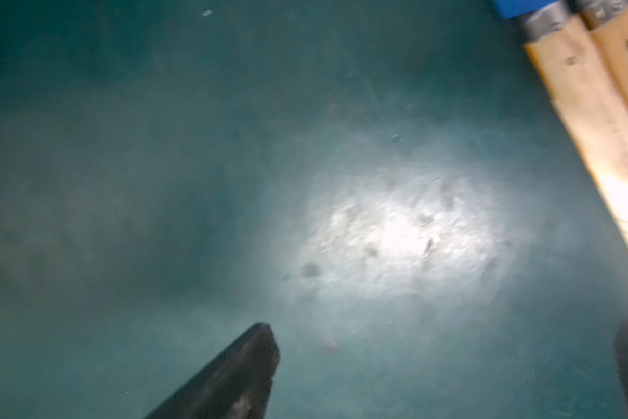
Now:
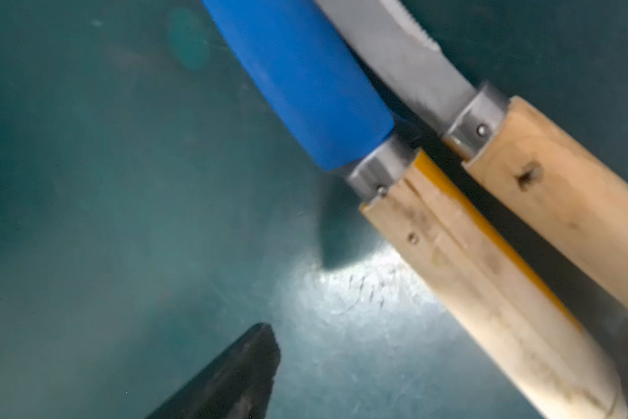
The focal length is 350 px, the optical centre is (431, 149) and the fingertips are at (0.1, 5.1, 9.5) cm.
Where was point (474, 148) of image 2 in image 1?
[606, 18]
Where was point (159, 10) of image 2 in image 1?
out of view
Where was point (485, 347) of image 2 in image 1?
[591, 150]
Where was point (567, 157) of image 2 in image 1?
out of view
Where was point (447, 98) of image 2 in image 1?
out of view
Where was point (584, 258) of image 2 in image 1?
out of view
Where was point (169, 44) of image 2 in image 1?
out of view
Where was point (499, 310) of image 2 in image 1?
[614, 119]
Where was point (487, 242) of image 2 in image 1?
[608, 76]
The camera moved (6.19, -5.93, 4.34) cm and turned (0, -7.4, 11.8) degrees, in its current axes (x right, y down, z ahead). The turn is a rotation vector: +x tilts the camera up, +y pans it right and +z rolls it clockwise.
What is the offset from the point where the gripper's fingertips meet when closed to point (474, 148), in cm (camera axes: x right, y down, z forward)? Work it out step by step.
Same point in image 1: (606, 18)
Lens distortion: small, but non-square pixels can throw off triangulation
Depth by eye ≈ 7.8 cm
Right of the camera = (x − centre x) × depth ÷ focal length = (474 − 431) × 7.8 ÷ 350 = 1.0 cm
Down from the camera = (y − centre y) × depth ÷ focal length = (148 − 149) × 7.8 ÷ 350 = 0.0 cm
From the fingertips = (right, down, depth) − fingertips = (1.0, 0.0, 7.8) − (0.1, 5.1, 9.5) = (0.9, -5.1, -1.7) cm
Between the fingers? no
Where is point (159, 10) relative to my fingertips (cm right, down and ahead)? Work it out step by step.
Same point in image 1: out of view, so can't triangulate
Depth by eye ≈ 9.3 cm
Right of the camera ≈ -7.3 cm
Down from the camera ≈ -3.4 cm
From the fingertips = (right, down, depth) − fingertips = (-7.3, -3.4, 9.3) − (0.1, 5.1, 9.5) = (-7.4, -8.5, -0.2) cm
Between the fingers? no
